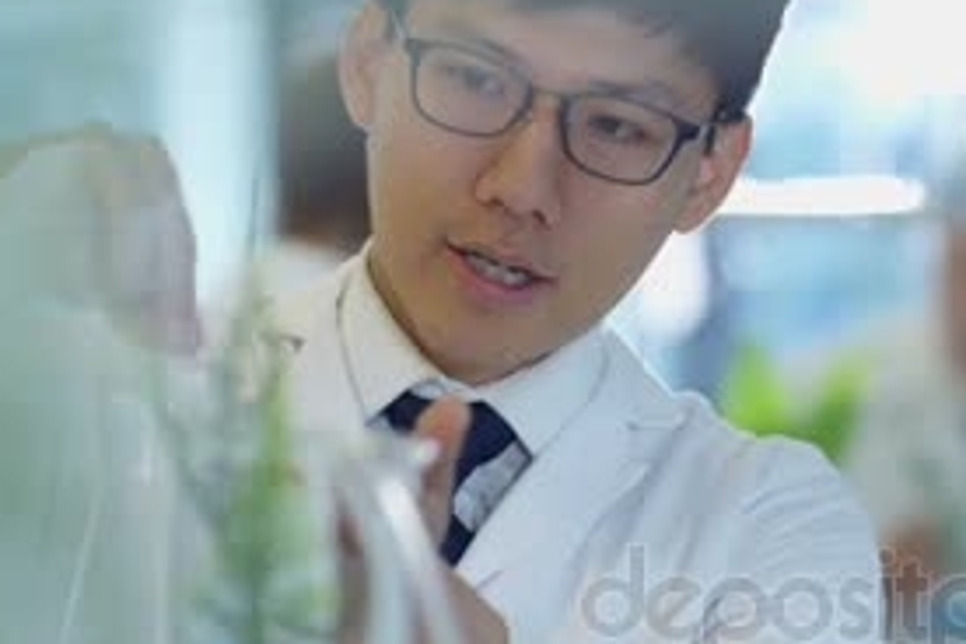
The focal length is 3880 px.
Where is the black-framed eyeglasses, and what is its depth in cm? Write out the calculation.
Location: (575, 113)
Opposite edges: (407, 68), (712, 141)
Apparent size = sqrt((712 - 407)^2 + (141 - 68)^2) = 314 px
Real size: about 13.3 cm
Distance from the camera = focal length * real size / apparent size = 3880 * 13.3 / 314 = 164.3 cm
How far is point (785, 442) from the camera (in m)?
1.713
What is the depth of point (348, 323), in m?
1.667
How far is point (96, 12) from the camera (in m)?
1.710
